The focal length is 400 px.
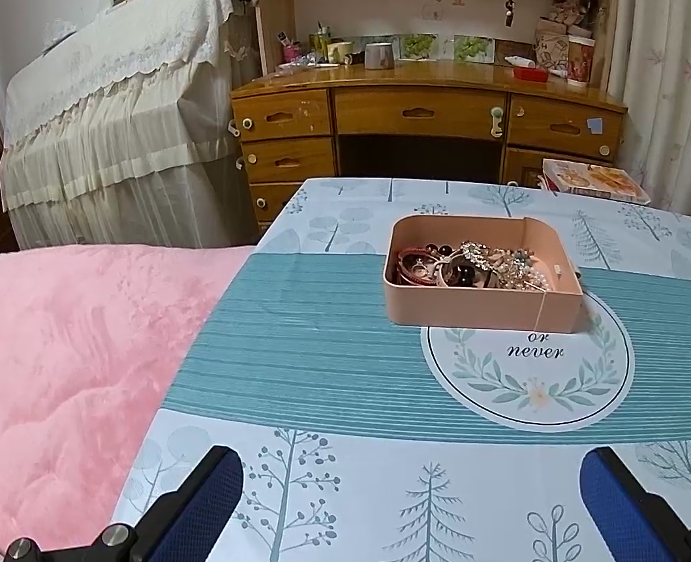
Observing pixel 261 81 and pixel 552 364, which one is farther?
pixel 261 81

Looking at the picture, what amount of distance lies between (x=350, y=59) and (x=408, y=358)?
1.349 meters

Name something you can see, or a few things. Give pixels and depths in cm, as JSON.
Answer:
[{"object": "table", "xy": [344, 365], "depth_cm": 33.8}]

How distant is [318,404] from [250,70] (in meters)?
1.393

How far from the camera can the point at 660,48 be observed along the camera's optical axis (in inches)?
26.92

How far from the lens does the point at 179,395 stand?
334 millimetres

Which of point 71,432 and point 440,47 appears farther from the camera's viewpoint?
point 440,47

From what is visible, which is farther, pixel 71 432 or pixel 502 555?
pixel 71 432

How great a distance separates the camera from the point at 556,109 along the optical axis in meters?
0.926

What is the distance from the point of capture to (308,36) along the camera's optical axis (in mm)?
1434

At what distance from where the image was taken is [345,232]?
1.666 feet

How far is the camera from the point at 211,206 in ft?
4.434

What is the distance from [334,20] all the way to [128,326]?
1.394m

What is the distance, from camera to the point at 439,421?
0.281 meters

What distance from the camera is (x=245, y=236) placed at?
1.532 meters

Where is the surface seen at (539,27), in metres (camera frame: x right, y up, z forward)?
(0.658, 0.977, 1.146)

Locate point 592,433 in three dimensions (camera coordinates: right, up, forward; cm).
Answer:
(18.7, -11.3, 24.8)

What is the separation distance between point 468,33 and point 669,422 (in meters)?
1.533
